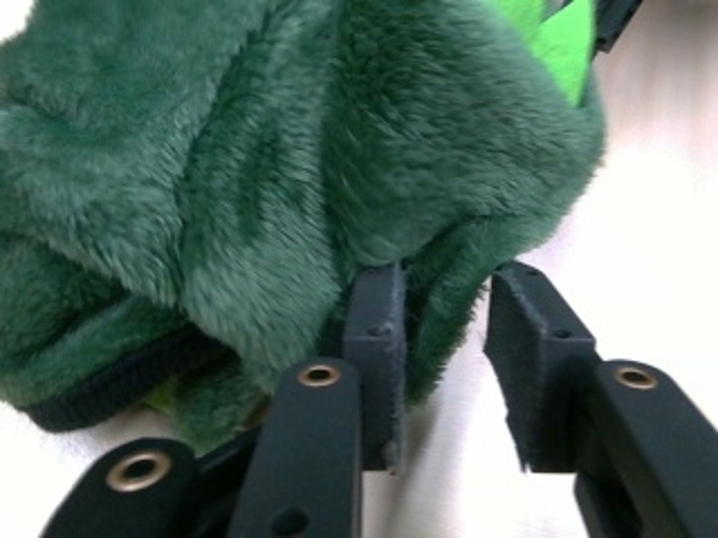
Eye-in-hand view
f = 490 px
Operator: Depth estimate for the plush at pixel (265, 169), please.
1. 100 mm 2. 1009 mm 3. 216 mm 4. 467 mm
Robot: 1
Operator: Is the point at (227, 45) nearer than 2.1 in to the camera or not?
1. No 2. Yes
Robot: 1
